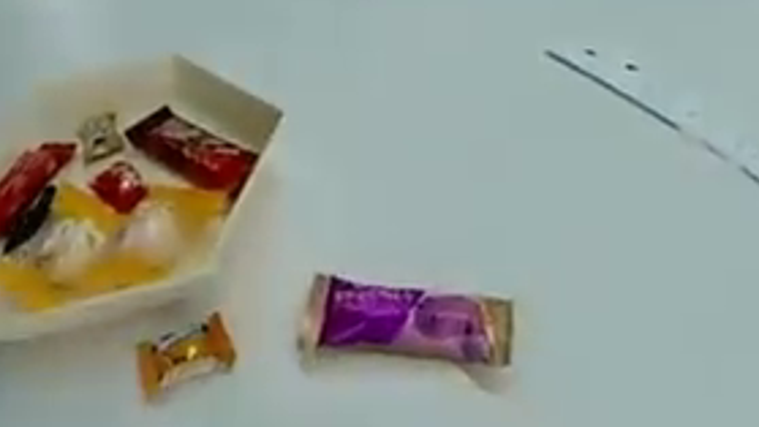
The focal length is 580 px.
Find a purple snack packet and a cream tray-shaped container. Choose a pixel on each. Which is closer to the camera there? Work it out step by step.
Purple snack packet: at (414, 322), depth ≈ 23.2 cm
Cream tray-shaped container: at (131, 91), depth ≈ 34.1 cm
Depths: 23.2 < 34.1
Closer to the camera: purple snack packet
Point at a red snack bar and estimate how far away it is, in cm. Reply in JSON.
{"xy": [39, 164], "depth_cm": 28.8}
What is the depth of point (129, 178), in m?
0.28
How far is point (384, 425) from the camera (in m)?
0.21
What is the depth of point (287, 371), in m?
0.23
